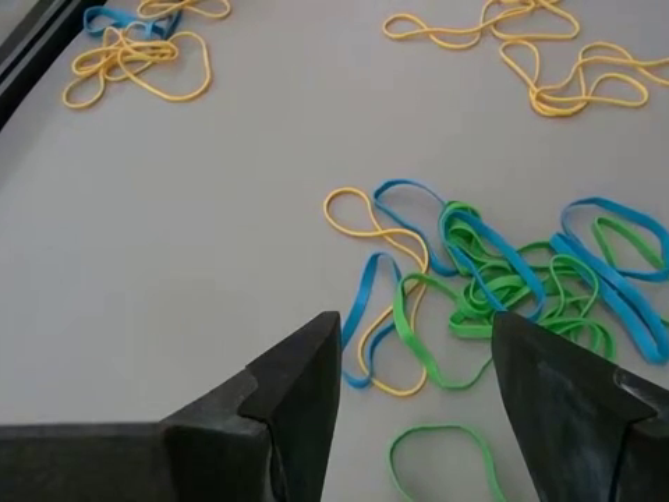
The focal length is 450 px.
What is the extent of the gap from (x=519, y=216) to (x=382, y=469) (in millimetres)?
162

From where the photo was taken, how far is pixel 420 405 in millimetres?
217

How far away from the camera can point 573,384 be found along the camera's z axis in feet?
0.218

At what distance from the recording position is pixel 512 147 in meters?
0.292

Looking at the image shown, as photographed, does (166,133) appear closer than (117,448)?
No

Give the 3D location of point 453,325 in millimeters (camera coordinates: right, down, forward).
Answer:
(62, 39, 229)

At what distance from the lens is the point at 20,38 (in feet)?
1.239

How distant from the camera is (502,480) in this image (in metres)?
0.196

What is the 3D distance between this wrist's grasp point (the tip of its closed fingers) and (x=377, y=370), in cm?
12.7

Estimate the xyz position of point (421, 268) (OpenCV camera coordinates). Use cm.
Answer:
(5.0, 1.0, 25.4)

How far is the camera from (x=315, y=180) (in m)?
0.295

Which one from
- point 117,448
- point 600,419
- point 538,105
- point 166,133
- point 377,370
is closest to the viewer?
point 117,448

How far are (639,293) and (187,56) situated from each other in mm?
362

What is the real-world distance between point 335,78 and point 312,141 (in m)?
0.064

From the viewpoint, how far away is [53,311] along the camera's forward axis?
26.8 cm

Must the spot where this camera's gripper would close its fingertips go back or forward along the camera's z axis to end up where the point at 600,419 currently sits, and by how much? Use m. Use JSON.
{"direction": "back", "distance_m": 0.048}

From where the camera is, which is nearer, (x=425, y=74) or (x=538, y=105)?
(x=538, y=105)

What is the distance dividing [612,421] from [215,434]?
5.1cm

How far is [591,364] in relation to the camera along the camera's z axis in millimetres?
72

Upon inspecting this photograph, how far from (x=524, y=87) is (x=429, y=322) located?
0.648ft

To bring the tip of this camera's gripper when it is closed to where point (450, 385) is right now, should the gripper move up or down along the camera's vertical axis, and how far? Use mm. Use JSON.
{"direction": "down", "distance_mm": 46}

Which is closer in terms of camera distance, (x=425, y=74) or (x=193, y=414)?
(x=193, y=414)

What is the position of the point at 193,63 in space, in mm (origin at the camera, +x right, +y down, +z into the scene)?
(-111, -148, 367)

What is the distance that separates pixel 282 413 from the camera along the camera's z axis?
0.208ft

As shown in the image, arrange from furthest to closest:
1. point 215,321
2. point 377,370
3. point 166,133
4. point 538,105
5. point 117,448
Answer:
point 166,133 > point 538,105 > point 215,321 > point 377,370 > point 117,448

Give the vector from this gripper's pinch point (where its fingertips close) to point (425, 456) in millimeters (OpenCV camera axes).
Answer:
(23, 75, 97)

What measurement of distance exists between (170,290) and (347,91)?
0.613ft
